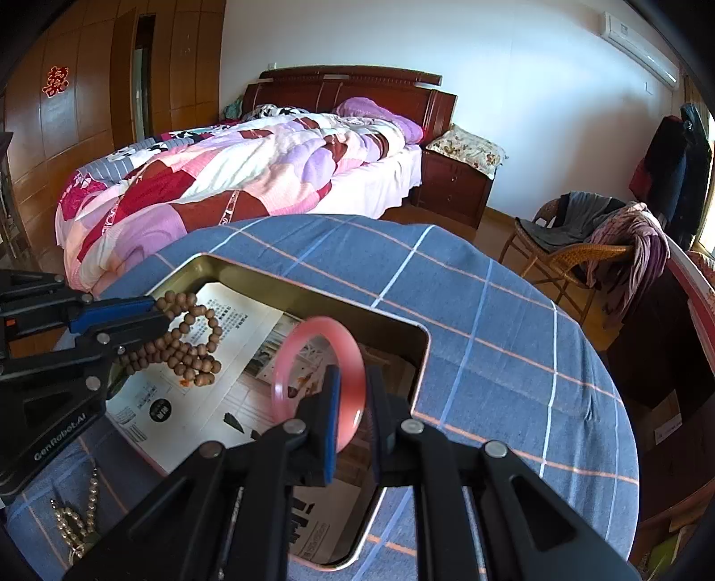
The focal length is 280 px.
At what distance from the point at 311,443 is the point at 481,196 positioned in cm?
195.3

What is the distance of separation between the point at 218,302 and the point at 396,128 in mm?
1622

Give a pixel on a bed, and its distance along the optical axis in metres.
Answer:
(224, 179), 0.629 metres

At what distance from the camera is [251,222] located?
0.311 m

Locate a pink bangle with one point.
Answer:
(313,358)

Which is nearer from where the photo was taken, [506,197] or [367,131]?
[367,131]

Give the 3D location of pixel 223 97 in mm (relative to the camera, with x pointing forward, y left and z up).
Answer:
(2320, 1507, 2495)

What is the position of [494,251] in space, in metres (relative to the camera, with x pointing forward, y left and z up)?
(1.603, -0.959, 0.352)

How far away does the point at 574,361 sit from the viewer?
0.648 ft

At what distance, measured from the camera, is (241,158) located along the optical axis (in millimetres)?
656

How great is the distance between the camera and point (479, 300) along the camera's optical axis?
0.254 metres

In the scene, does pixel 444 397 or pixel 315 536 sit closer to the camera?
pixel 315 536

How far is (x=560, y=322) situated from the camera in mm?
234

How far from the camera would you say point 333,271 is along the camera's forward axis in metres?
0.267

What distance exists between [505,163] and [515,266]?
94.2cm

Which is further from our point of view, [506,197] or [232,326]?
[506,197]

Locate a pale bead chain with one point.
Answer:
[73,517]

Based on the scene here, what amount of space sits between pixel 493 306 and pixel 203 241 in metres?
0.323

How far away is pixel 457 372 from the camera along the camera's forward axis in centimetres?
19.6

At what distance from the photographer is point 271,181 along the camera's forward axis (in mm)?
599
